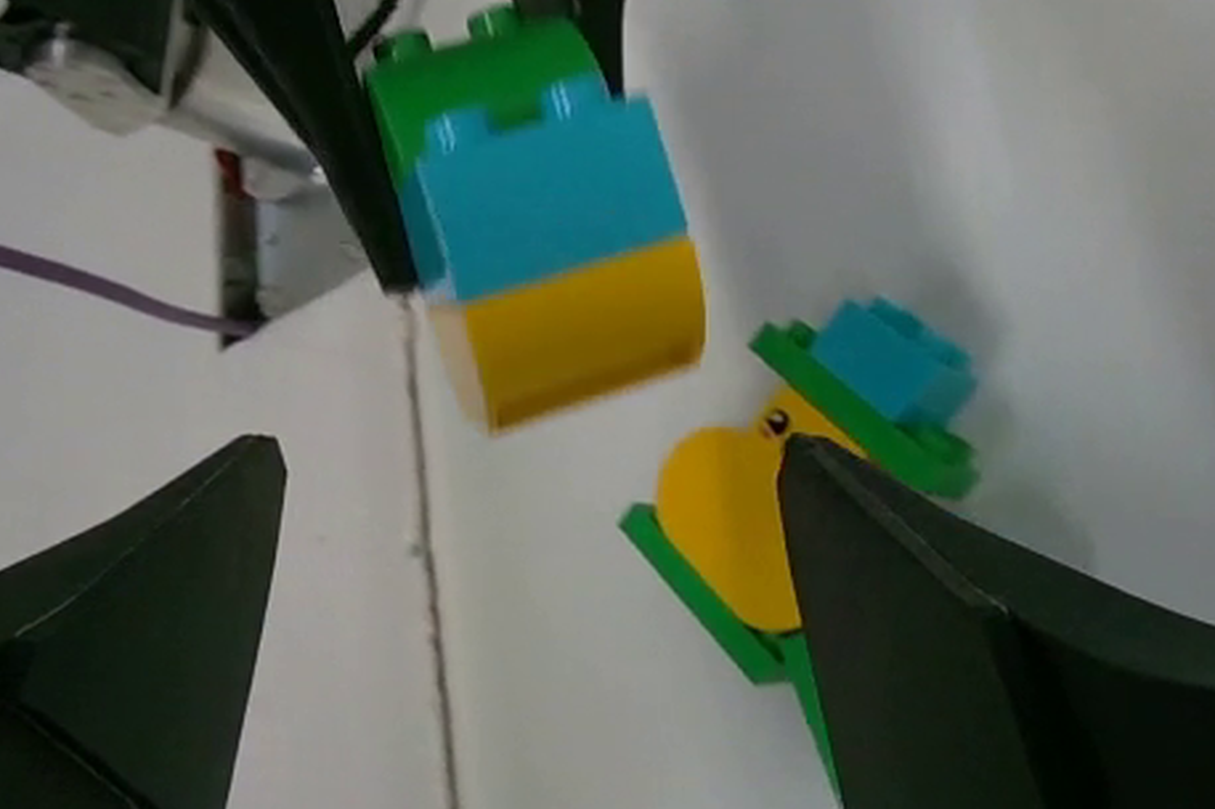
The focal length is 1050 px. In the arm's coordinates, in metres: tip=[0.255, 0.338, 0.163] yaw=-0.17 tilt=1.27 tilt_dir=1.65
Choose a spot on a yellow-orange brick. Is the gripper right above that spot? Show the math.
Yellow-orange brick: at (571, 327)
Going straight down, the gripper lands at: (530, 463)
Gap right in the image ≈ 0.017 m
Gap up in the image ≈ 0.014 m
Image right, in the arm's axes = (cos(yaw), sin(yaw)) = (cos(-0.17), sin(-0.17)) = (0.986, -0.169)
Image up, in the arm's axes = (-sin(yaw), cos(yaw)) = (0.169, 0.986)
Move = gap right × image right + gap up × image up = 0.017 × (0.986, -0.169) + 0.014 × (0.169, 0.986) = (0.019, 0.011) m
New position = tip + move = (0.255, 0.338) + (0.019, 0.011) = (0.274, 0.349) m
Length of the move = √(0.019² + 0.011²) = 0.022 m
Lined up (within 0.02 m)? 0.022 ≥ 0.02, so no
